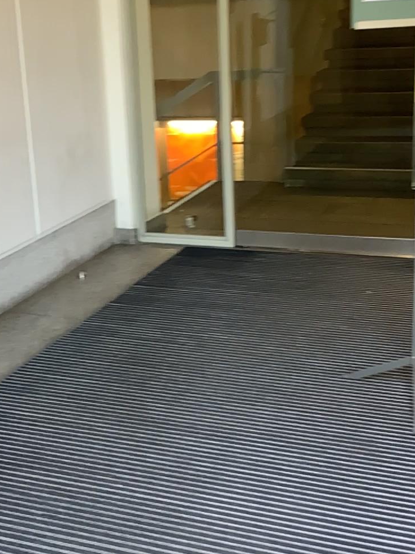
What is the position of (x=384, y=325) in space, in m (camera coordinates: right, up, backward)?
(0.83, -0.23, -4.33)

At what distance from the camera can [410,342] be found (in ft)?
11.3

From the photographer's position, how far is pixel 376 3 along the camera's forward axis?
3.15 meters

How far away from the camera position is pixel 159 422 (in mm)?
3431

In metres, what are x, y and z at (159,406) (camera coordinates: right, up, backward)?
(-0.19, -0.51, -3.57)

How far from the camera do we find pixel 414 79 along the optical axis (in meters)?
3.28

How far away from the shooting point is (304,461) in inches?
123

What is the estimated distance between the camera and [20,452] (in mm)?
3227

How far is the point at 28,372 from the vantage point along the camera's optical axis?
12.8 ft

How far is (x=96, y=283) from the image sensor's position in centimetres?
492

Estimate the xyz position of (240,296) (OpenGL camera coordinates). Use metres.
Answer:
(0.17, -0.10, -4.72)

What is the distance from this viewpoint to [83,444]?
129 inches
